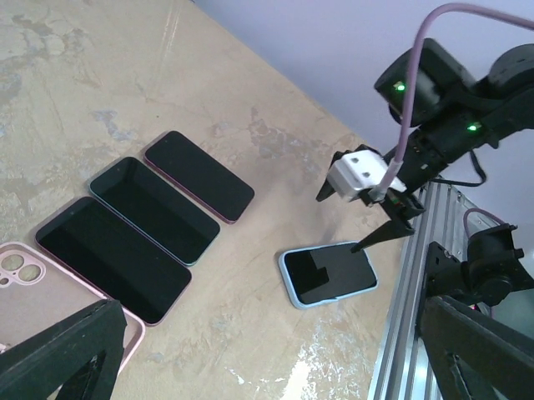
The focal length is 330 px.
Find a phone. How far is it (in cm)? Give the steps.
Pixel: (331, 272)
Endpoints: (321, 245), (335, 301)
Size in the image = sqrt((335 - 321)**2 + (301 - 245)**2) = 58 px
Physical size ~ 7.8 cm
Distance from the camera = focal length * physical size / size in the image = 330 * 7.8 / 58 = 44.4 cm
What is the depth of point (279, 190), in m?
0.497
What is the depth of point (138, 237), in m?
0.349
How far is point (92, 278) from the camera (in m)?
0.307
